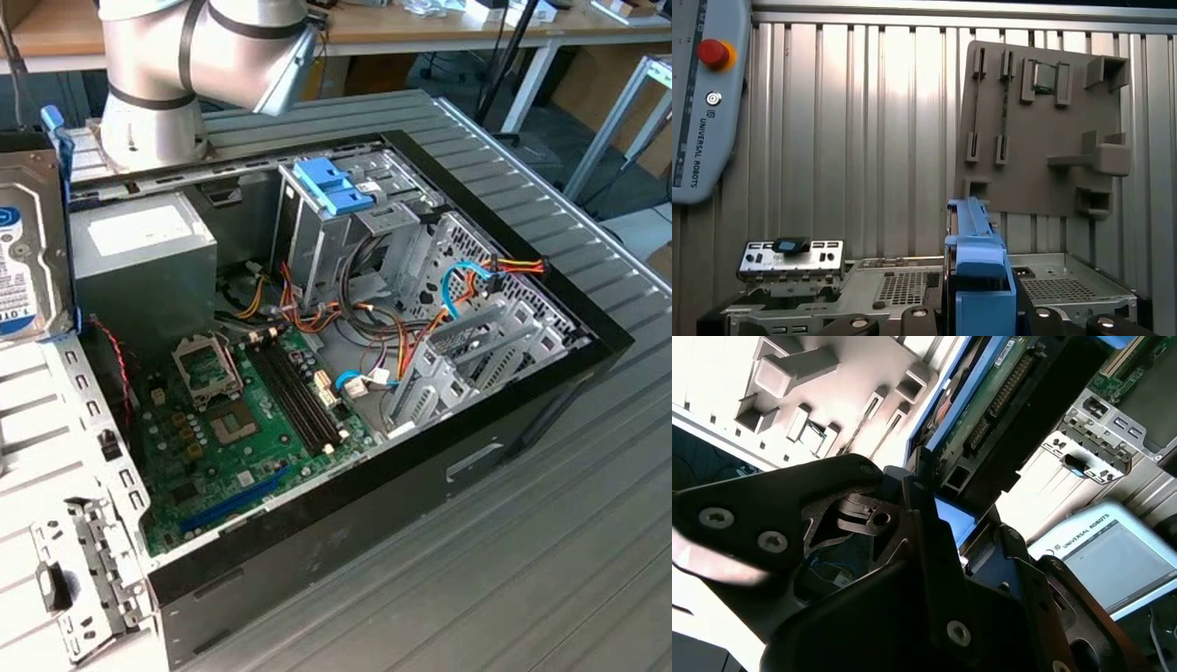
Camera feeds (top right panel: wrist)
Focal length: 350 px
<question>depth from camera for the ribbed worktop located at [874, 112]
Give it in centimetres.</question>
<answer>45.0 centimetres.</answer>
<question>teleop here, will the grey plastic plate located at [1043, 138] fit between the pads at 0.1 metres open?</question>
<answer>No.</answer>
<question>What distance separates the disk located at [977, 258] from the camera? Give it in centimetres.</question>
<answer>12.3 centimetres.</answer>
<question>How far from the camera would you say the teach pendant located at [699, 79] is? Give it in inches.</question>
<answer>15.7 inches.</answer>
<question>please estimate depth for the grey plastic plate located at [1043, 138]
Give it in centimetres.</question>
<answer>45.8 centimetres.</answer>
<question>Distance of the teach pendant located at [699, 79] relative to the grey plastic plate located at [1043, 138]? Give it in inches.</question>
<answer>16.6 inches.</answer>
